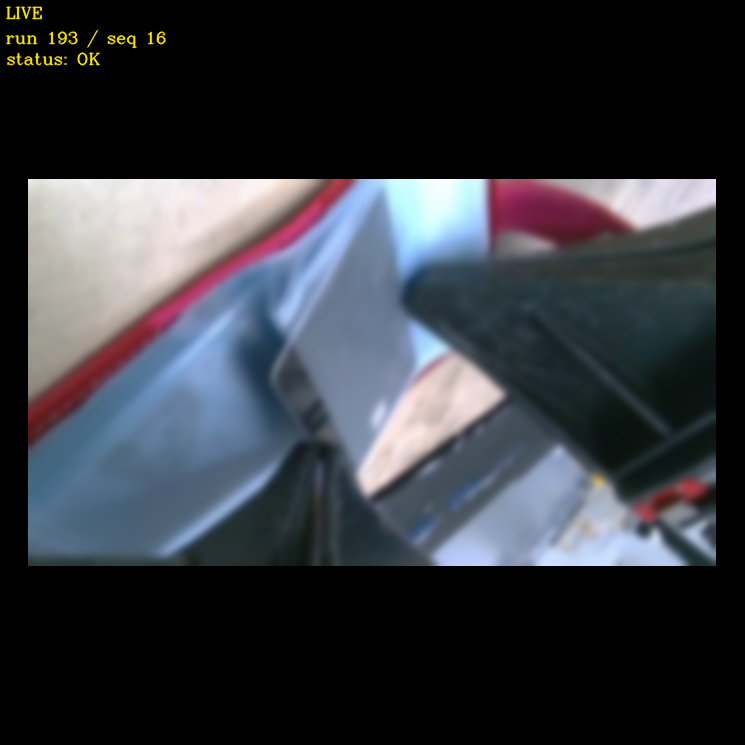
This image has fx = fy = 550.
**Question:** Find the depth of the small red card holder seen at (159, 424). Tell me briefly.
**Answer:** Roughly 0.114 m.

